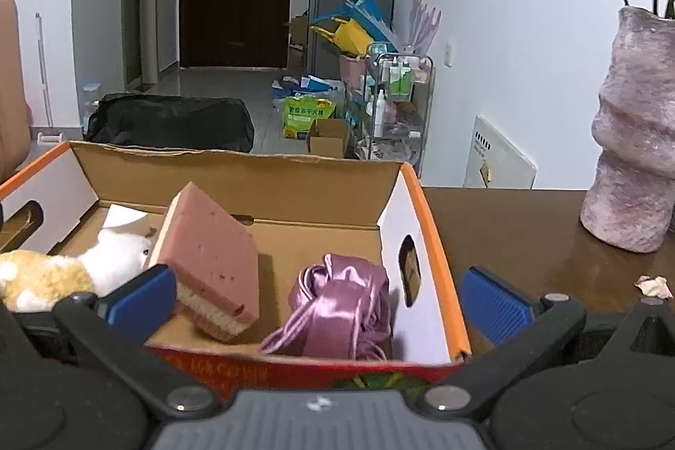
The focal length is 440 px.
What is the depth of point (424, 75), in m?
1.83
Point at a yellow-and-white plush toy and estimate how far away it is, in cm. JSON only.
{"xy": [54, 271], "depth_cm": 22.0}
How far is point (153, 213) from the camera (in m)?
0.40
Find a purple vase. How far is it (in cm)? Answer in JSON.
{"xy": [650, 129], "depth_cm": 32.0}
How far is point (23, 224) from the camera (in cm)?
30.1
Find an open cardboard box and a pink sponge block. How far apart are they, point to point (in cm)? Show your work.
Open cardboard box: pixel (236, 180), depth ≈ 38.5 cm
Pink sponge block: pixel (214, 260), depth ≈ 26.1 cm
Difference in the image plane ≈ 4.6 cm
Depth difference = 38.5 − 26.1 = 12.4 cm
Straight-line distance = √(difference in the image plane² + depth difference²) = √(4.6² + 12.4²) = 13.2 cm
